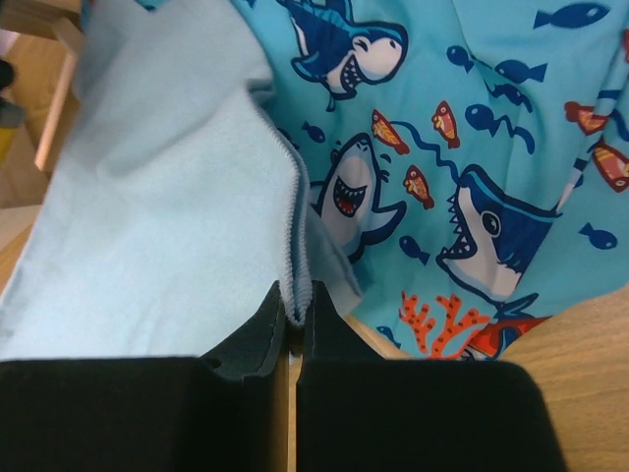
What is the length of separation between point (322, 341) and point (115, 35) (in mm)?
236

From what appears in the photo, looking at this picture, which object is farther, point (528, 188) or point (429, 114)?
point (429, 114)

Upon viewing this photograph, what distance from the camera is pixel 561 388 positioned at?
0.651 ft

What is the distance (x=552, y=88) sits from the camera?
0.109 meters

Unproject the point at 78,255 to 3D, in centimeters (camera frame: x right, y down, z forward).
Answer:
(-19.3, 1.4, 30.9)

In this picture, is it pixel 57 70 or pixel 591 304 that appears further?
pixel 57 70

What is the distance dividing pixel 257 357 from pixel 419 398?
5.0 centimetres

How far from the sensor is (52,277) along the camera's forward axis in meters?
0.334

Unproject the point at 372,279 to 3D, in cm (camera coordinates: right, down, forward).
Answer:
(2.7, 2.0, 18.4)

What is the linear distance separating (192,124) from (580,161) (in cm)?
18.1

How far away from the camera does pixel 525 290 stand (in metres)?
0.151

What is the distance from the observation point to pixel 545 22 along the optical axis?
4.35 inches

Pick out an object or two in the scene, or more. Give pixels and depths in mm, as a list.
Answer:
- shark-print cloth (472, 147): 145 mm

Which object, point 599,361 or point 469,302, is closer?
point 469,302

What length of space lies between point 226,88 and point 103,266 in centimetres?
18.3

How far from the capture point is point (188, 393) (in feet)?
0.111

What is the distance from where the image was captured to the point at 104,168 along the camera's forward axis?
253 mm

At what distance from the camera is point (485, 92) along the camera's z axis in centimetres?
14.7
